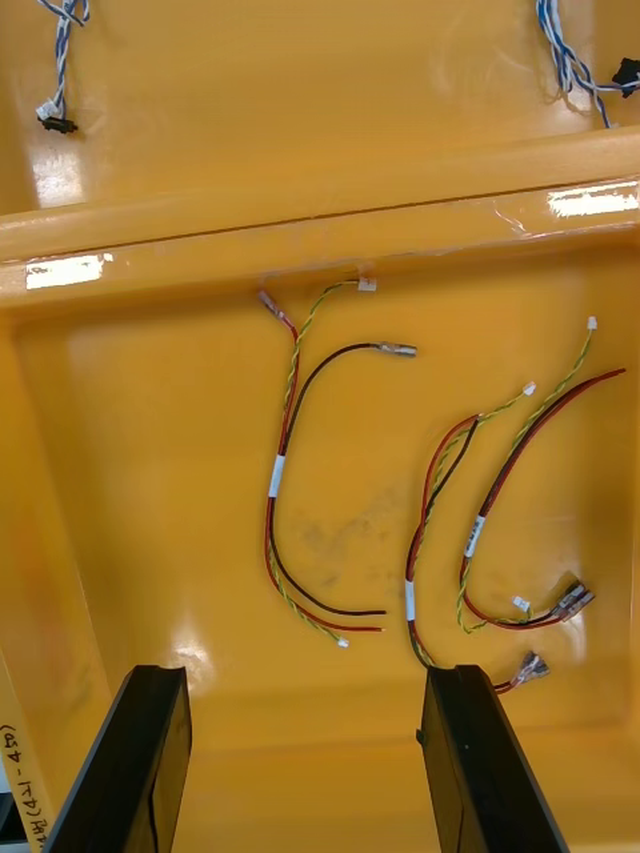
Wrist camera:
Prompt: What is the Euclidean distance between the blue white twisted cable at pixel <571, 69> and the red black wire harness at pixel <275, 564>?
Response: 26.8 centimeters

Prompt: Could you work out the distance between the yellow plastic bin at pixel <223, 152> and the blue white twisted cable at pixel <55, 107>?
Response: 7.3 centimeters

